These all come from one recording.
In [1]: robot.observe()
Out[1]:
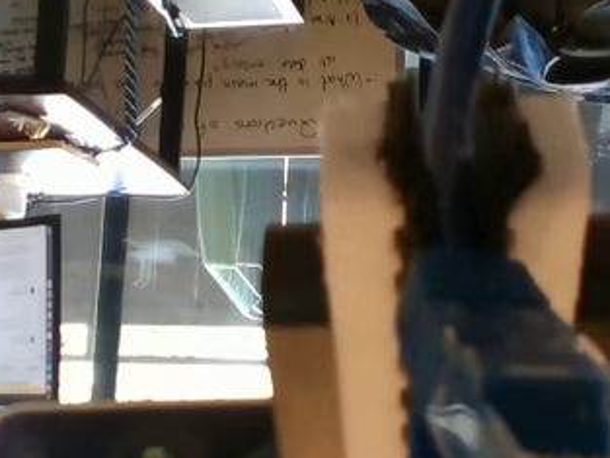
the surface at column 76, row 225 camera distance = 2.77 m.
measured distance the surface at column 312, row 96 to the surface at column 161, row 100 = 0.37 m.
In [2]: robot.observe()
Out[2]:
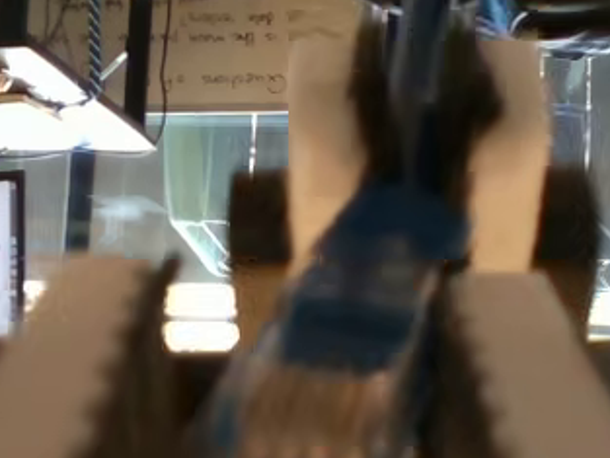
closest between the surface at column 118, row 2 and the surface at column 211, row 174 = The surface at column 118, row 2.
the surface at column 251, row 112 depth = 2.50 m.
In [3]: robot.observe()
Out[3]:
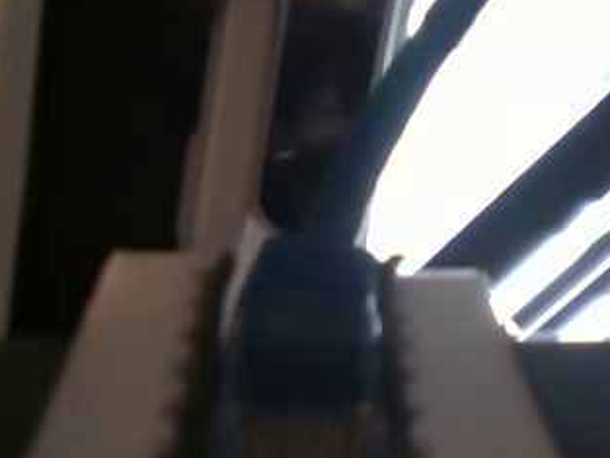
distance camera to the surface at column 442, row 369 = 0.10 m.
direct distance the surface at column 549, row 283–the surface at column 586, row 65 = 0.55 m.
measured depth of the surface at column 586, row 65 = 3.01 m.
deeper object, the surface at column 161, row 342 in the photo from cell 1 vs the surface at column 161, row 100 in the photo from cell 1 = The surface at column 161, row 342 in the photo from cell 1.
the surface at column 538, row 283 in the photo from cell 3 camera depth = 3.02 m.
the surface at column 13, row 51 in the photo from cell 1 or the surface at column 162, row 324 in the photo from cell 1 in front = The surface at column 13, row 51 in the photo from cell 1.
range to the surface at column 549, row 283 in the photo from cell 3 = 3.01 m.
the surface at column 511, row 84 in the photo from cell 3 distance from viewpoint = 3.04 m.
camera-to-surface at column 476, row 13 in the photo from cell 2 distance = 1.92 m.
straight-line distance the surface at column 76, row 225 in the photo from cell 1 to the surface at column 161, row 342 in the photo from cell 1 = 0.34 m.
